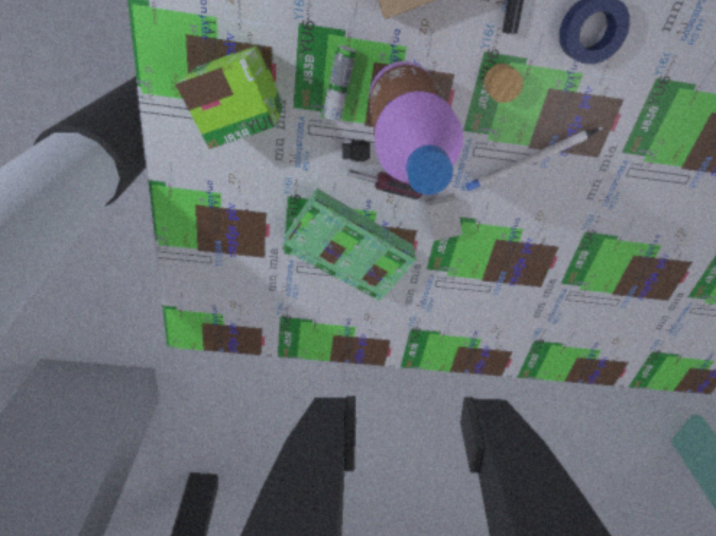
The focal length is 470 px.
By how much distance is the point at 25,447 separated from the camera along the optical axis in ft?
4.121

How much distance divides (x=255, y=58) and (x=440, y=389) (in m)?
1.398

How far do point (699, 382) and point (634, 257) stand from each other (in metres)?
0.283

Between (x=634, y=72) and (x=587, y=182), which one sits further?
(x=587, y=182)

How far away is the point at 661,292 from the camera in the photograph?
0.611 m

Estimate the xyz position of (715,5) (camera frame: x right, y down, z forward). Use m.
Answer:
(0.324, -0.239, 0.426)

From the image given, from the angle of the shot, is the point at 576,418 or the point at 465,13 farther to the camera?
the point at 576,418

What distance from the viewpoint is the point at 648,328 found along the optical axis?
25.43 inches

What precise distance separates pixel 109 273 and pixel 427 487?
1464mm

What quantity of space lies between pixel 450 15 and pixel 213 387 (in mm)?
1446

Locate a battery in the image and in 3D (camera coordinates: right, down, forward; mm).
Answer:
(339, 83), at (-18, -173, 441)

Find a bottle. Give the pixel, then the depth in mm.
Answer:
(414, 127), 326 mm

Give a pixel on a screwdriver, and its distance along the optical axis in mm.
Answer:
(386,184), 496 mm

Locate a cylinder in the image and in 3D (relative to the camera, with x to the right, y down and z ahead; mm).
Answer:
(504,83), at (136, -173, 439)

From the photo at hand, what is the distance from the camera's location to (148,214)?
1.225 metres

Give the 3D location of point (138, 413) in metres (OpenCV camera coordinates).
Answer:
(-0.657, 0.436, 1.418)

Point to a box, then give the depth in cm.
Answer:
(232,97), 39.7 cm

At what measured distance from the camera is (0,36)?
98.6cm

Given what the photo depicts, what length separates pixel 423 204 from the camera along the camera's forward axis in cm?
53.4

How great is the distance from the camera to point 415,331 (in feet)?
2.104

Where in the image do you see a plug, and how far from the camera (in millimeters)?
[356,150], 480 millimeters

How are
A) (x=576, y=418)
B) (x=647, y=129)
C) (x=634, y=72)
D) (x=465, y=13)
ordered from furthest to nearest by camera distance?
(x=576, y=418) > (x=647, y=129) > (x=634, y=72) > (x=465, y=13)

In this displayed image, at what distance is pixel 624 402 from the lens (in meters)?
1.674
